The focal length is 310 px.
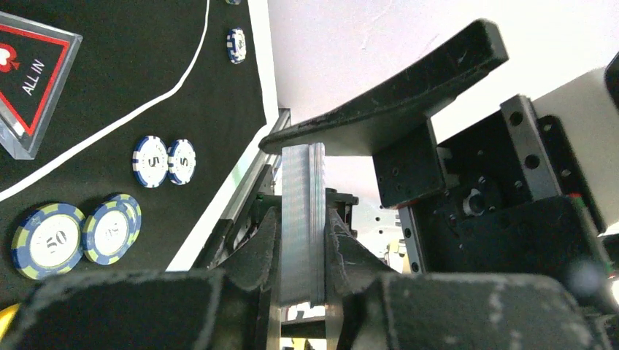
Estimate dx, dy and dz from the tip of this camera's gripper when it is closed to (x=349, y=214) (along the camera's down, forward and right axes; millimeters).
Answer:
(36, 286, 54)

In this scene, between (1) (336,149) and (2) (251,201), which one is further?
(2) (251,201)

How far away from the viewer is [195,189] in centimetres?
31.4

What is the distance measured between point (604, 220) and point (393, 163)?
9.9 cm

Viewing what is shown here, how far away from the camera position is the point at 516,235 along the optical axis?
12.5 cm

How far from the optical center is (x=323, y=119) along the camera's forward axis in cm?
15.9

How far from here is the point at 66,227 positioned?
0.170 meters

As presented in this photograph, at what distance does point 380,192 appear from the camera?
199 millimetres

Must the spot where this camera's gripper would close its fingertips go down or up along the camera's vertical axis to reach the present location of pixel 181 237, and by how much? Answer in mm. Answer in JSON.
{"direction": "down", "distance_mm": 40}

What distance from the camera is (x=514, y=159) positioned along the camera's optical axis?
140 mm

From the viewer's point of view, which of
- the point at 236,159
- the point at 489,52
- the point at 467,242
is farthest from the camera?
the point at 236,159

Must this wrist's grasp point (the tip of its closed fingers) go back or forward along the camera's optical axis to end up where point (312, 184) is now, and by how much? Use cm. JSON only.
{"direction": "back", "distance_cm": 2.6}

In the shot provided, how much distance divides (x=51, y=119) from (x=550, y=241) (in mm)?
235

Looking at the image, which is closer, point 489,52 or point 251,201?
point 489,52

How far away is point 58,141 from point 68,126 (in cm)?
1.1

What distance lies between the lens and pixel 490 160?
151 millimetres

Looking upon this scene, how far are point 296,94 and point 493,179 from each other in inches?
23.15

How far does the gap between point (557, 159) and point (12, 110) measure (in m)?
0.230

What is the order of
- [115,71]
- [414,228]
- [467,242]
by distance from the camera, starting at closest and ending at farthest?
[467,242] → [414,228] → [115,71]

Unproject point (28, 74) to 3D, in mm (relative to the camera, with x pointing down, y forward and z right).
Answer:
(-46, 141, -129)

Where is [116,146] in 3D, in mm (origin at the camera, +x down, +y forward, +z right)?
(-19, 208, -130)

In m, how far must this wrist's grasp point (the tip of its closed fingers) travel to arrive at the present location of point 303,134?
0.040

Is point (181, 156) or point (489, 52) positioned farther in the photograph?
point (181, 156)

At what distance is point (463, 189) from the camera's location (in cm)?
15.7

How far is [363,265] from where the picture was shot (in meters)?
0.079

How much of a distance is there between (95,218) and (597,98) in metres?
0.252

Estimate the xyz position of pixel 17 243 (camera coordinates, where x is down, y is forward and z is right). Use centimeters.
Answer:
(3.1, 14.5, -13.7)
